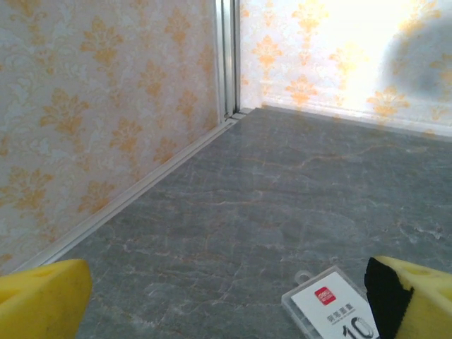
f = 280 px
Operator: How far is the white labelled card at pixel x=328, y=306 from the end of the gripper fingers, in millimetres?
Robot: About 142 mm.
